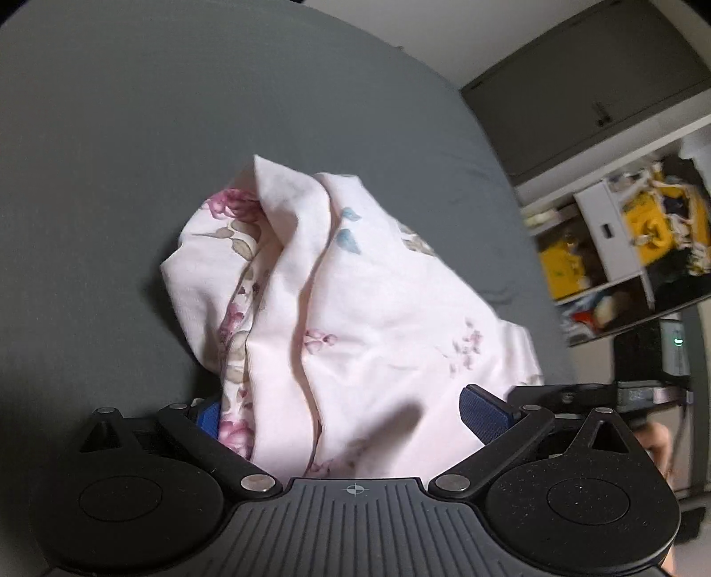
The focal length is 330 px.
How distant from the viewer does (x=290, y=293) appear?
0.375 feet

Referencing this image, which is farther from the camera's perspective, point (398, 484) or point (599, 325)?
point (599, 325)

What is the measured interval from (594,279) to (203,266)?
86.37 inches

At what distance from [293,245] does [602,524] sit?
0.12 meters

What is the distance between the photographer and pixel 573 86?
5.060 ft

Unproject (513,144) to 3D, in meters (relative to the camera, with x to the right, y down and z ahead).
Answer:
(1.164, -1.182, 2.021)

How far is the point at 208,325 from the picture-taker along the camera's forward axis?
0.12 meters

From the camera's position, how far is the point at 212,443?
76 mm

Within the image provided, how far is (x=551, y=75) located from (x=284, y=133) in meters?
2.54

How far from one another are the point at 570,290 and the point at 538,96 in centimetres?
138.8

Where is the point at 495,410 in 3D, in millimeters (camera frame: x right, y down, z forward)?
(51, 36, 108)

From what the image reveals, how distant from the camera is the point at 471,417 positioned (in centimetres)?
12.2

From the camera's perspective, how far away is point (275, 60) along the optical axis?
0.21 m

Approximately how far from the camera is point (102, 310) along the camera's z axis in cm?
10.6

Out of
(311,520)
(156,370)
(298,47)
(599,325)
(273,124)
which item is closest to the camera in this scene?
(311,520)

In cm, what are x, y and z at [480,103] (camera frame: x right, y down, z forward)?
(97.8, -156.2, 208.3)

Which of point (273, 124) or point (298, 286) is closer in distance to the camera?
point (298, 286)

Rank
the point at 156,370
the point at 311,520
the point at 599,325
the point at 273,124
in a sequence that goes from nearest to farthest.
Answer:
the point at 311,520 < the point at 156,370 < the point at 273,124 < the point at 599,325

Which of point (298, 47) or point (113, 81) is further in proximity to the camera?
point (298, 47)

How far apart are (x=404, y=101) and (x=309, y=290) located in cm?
31.8

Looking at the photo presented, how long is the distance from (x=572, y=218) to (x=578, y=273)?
0.34m

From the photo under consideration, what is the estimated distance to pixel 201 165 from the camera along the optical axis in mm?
151

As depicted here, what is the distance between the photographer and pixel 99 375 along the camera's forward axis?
9.9 cm
